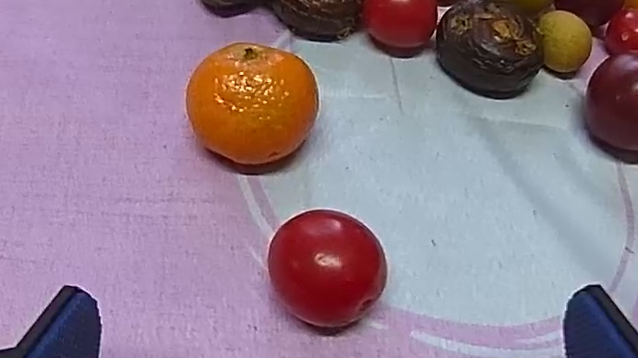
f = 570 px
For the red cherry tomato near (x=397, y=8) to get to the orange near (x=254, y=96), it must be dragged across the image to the left.
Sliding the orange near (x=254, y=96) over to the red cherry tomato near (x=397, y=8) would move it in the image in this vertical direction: up.
